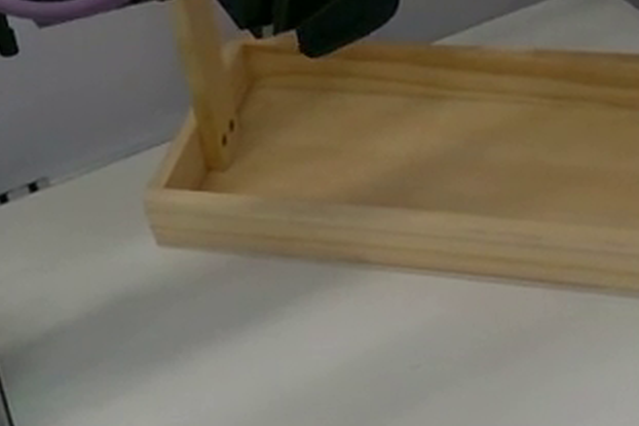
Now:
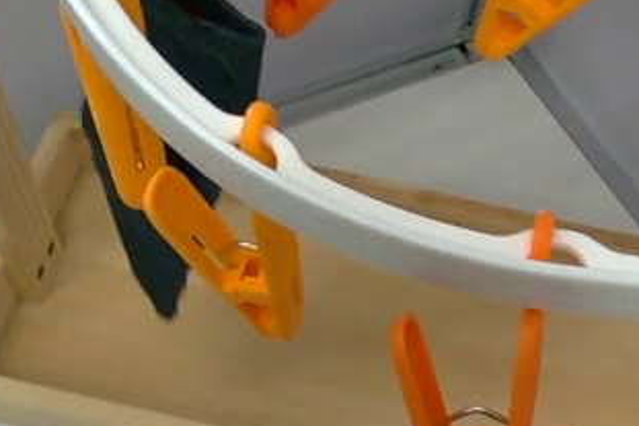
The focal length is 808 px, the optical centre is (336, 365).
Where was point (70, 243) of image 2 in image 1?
[246, 130]
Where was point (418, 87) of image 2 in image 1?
[523, 12]
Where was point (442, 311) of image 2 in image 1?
[565, 147]
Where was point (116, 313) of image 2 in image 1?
[285, 171]
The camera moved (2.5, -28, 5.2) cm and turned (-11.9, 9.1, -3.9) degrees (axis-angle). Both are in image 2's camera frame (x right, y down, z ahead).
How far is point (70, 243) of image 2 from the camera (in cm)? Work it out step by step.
In image 1: (246, 130)
Lens distortion: small
With the camera's turn undone = (246, 130) rotated by (11.9, -9.1, 3.9) degrees = (122, -89)
Disparity in y = -89 - 243 = -332 px
Pixels from centre = -89 - 365 = -454 px
Depth = (focal length · move down - pixels from centre · move ahead) / disparity = (808 · (-28) - (-454) · 5.2) / (-332) = (-22624 - (-2360.8)) / (-332) = -20263.2 / (-332) = 61.0 cm
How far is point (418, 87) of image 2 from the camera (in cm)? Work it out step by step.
In image 1: (523, 12)
Lens distortion: small
With the camera's turn undone = (523, 12) rotated by (11.9, -9.1, 3.9) degrees = (437, -186)
Disparity in y = -186 - 87 = -273 px
Pixels from centre = -186 - 365 = -551 px
Depth = (focal length · move down - pixels from centre · move ahead) / disparity = (808 · (-28) - (-551) · 5.2) / (-273) = (-22624 - (-2865.2)) / (-273) = -19758.8 / (-273) = 72.4 cm
